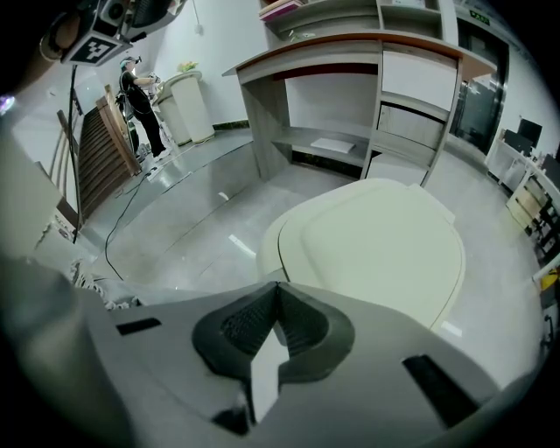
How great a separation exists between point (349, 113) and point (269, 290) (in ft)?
3.21

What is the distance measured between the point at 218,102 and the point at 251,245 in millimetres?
1799

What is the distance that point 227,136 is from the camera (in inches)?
45.09

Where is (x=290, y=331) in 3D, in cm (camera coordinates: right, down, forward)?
(1.0, 8.8, 8.6)

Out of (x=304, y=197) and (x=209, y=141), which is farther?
(x=209, y=141)

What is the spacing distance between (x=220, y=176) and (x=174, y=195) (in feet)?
0.99

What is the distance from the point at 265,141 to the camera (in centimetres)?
82.0

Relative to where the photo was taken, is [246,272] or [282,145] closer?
[246,272]

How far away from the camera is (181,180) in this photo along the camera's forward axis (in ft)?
2.02

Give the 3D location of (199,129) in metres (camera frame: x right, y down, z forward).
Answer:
(-0.889, -1.023, 1.191)

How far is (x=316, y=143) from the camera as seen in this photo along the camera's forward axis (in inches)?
26.15

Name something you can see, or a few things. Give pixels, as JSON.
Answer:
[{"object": "cable", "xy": [123, 213]}, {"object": "person", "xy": [141, 101]}]

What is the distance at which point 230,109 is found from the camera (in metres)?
1.23

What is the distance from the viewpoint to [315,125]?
81.9 cm

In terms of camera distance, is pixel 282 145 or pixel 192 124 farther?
pixel 192 124

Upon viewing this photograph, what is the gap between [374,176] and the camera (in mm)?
456

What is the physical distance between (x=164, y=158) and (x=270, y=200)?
152.5 cm

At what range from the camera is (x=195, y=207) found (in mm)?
739
